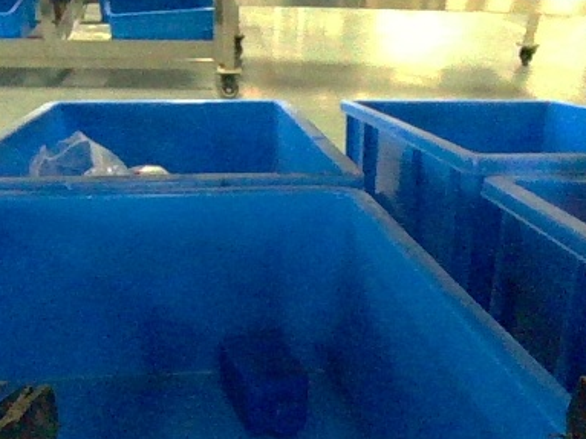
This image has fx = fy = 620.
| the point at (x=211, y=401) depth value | 0.459 meters |
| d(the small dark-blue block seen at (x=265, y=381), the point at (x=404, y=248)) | 0.137 meters |
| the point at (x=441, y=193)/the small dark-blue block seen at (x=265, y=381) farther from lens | the point at (x=441, y=193) |
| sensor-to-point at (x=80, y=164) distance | 0.673 meters |
